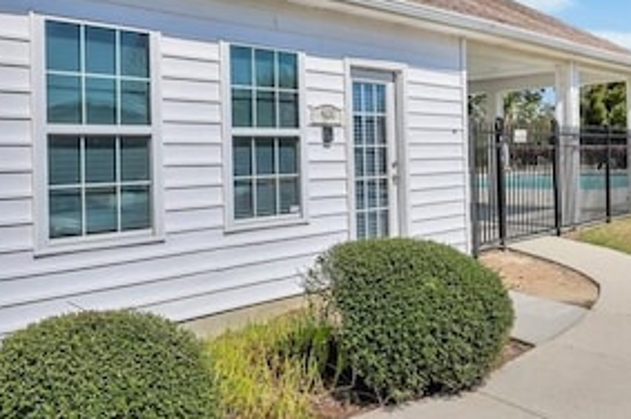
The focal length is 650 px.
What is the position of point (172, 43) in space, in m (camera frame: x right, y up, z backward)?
(-1.17, 1.38, -5.23)

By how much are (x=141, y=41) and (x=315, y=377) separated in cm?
289

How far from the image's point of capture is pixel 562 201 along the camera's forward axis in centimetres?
1108

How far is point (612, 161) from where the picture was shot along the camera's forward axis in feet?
40.5

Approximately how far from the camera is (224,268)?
5.78 m

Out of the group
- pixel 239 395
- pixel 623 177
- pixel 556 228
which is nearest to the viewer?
pixel 239 395

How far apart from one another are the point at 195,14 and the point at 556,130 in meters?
7.46

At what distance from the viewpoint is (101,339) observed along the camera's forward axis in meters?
3.35

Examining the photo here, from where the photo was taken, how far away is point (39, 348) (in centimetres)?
328

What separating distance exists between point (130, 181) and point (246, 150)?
4.00 feet

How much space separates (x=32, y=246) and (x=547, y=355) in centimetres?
401

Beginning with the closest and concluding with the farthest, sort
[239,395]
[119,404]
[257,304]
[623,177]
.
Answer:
[119,404], [239,395], [257,304], [623,177]

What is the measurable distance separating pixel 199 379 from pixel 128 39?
2.83 m

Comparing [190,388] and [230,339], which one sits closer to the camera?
[190,388]

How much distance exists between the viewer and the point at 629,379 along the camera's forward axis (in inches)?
190

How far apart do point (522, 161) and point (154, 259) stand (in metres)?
7.28

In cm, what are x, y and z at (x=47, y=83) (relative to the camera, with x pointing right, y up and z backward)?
(-190, 91, -456)

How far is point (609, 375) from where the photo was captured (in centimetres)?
491

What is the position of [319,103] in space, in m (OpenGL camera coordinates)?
(0.05, 1.10, -6.53)

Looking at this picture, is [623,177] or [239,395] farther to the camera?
[623,177]

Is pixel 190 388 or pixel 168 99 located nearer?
pixel 190 388

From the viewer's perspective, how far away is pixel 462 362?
14.8ft

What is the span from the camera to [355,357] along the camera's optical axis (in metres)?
4.47
